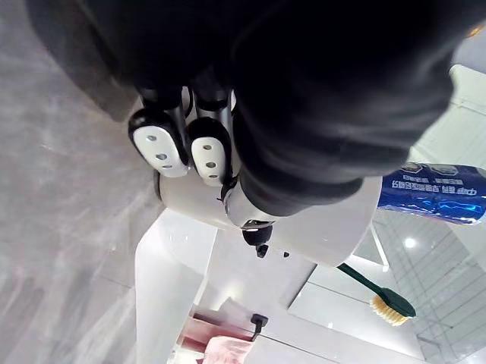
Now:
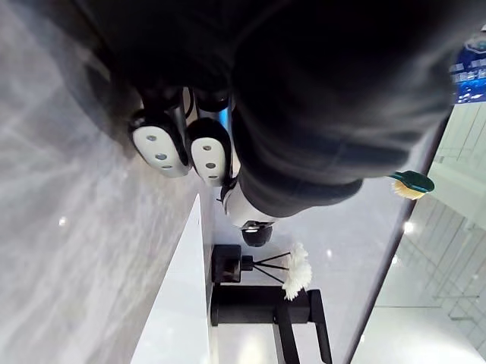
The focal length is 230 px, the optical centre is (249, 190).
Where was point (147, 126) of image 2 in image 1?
on the gripper
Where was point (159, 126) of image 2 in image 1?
on the gripper
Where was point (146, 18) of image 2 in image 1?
on the gripper
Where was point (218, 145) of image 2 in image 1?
on the gripper
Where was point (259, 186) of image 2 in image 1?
on the gripper
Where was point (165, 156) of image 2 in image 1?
on the gripper
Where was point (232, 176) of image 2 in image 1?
on the gripper
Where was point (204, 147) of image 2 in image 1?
on the gripper
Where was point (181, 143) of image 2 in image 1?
on the gripper
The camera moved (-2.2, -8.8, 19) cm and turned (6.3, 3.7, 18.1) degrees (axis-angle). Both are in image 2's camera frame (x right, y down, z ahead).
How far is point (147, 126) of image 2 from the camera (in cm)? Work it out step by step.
Same point in image 1: it moves with the camera, so can't triangulate
Depth by eye: about 7.3 cm
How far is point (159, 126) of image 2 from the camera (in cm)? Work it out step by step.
Same point in image 1: it moves with the camera, so can't triangulate
Depth by eye: about 7.5 cm
